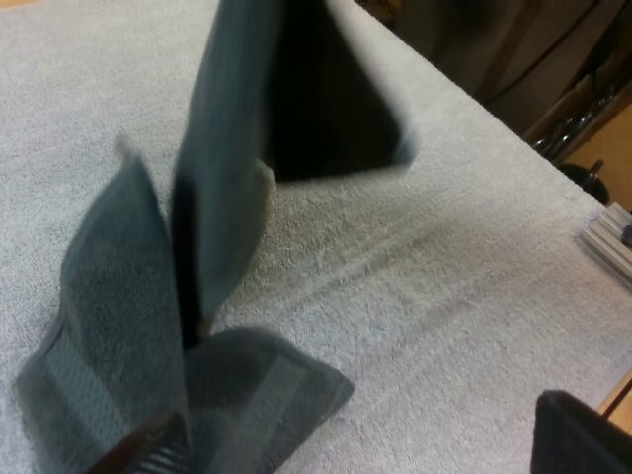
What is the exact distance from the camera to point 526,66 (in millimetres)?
1383

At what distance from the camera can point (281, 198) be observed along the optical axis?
0.477 m

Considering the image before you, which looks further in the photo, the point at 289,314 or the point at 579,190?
the point at 579,190

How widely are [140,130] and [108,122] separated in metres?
0.025

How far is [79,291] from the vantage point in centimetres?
37.2

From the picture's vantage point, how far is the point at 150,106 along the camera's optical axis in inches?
19.96

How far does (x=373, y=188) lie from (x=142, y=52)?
0.245 metres

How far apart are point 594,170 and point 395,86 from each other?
1.634 m

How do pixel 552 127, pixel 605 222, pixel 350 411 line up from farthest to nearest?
pixel 552 127 → pixel 605 222 → pixel 350 411

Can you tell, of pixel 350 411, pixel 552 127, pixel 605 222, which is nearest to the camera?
pixel 350 411

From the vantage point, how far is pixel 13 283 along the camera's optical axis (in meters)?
0.364

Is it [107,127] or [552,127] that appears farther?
[552,127]

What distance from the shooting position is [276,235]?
45.2cm

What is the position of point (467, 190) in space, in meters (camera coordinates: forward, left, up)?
(0.555, -0.128, 0.053)

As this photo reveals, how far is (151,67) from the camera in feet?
1.770

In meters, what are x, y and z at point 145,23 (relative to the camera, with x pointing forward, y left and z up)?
(0.585, 0.177, 0.217)

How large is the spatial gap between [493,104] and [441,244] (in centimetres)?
109.4

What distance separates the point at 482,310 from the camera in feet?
1.504

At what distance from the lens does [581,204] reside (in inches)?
23.39

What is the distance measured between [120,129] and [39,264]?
147 millimetres

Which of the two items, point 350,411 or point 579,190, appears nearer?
point 350,411

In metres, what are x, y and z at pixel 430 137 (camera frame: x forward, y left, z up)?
(0.592, -0.099, 0.108)

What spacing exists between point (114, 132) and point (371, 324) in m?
0.251
